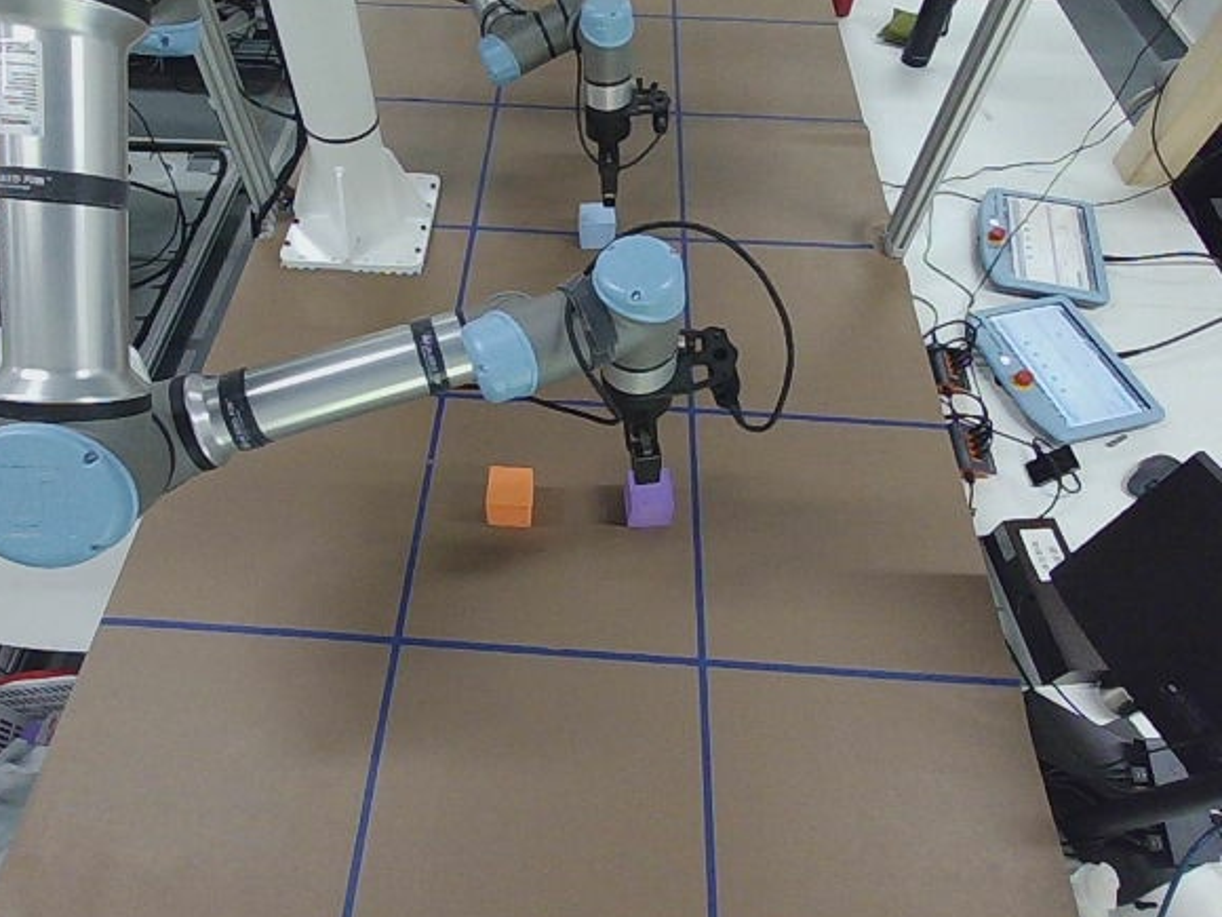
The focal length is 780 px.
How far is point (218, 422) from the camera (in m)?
0.72
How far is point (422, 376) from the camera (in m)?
0.76
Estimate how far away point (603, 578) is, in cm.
106.5
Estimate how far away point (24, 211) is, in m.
0.55
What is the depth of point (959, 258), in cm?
157.9
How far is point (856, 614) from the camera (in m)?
1.04
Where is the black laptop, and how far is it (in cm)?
(1147, 593), 86.7 cm
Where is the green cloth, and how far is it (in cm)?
(902, 22), 203.3 cm
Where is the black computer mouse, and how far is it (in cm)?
(1147, 471), 126.9 cm
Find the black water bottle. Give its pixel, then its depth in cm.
(928, 28), 192.8 cm
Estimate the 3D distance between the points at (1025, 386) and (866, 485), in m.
0.43
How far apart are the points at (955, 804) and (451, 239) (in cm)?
116.7
